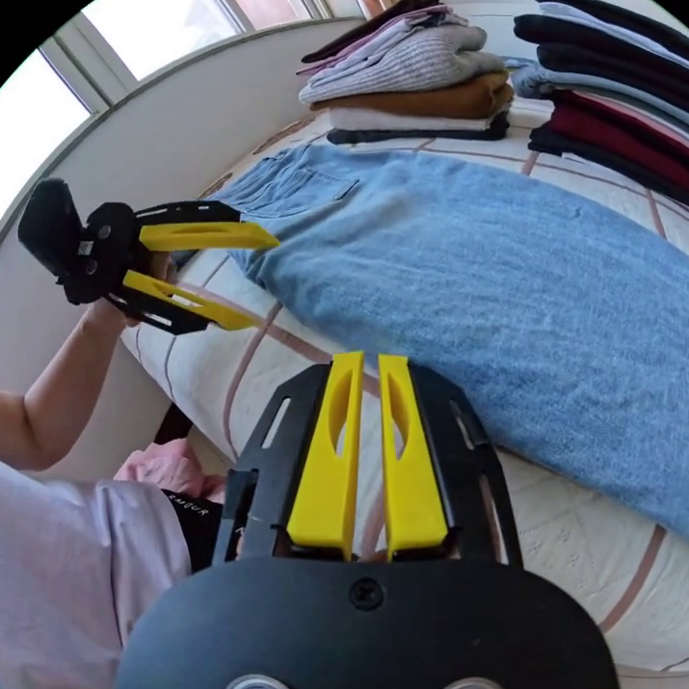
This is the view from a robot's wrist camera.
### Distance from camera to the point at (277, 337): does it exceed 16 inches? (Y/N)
N

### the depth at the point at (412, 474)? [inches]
about 2.7 inches

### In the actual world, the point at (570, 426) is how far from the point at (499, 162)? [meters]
about 0.407 meters

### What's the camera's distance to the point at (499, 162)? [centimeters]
about 33.0 centimeters

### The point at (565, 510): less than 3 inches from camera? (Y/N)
N

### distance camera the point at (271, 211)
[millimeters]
about 388 millimeters

